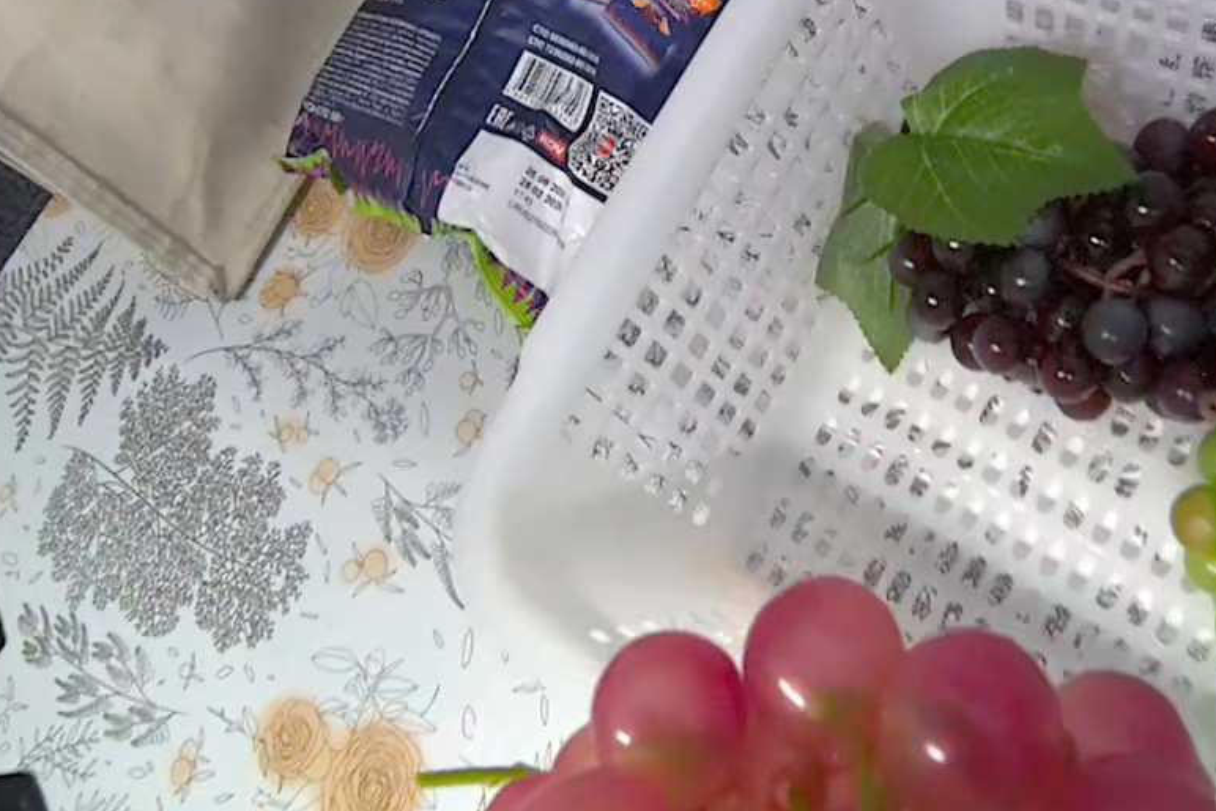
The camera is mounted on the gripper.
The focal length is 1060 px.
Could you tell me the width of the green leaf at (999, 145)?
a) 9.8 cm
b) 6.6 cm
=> b
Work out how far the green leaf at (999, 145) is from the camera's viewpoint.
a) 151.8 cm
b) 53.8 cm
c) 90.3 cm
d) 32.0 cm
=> d
